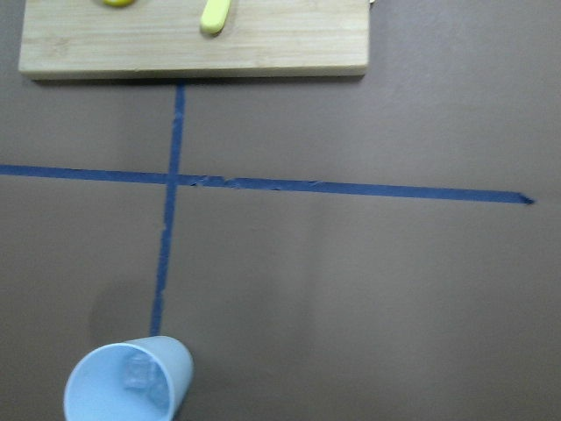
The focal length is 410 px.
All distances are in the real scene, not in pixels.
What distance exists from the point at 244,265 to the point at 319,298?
72 mm

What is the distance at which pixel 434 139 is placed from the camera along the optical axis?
0.363 meters

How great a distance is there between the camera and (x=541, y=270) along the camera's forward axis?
345 millimetres

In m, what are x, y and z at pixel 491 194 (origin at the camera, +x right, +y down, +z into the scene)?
(0.183, -0.013, 0.354)

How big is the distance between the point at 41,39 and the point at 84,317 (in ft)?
0.875

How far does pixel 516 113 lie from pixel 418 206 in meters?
0.121

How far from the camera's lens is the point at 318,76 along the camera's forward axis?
378mm

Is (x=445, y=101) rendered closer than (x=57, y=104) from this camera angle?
Yes

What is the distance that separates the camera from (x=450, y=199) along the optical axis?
0.357m

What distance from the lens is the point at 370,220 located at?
0.360 meters

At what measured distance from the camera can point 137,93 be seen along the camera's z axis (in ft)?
1.281

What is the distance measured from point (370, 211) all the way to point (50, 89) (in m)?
0.331

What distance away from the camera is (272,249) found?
0.364 metres

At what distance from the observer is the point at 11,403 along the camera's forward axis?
1.203 ft

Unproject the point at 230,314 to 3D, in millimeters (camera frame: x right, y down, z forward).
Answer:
(-45, 94, 361)

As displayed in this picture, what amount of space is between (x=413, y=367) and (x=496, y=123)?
0.226 metres

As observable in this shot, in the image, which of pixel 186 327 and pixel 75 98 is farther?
pixel 75 98

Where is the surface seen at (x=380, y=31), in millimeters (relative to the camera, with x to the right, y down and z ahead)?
(93, -166, 378)

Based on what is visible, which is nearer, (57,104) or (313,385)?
(313,385)

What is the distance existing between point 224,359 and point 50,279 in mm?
179

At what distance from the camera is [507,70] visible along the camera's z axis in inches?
14.36
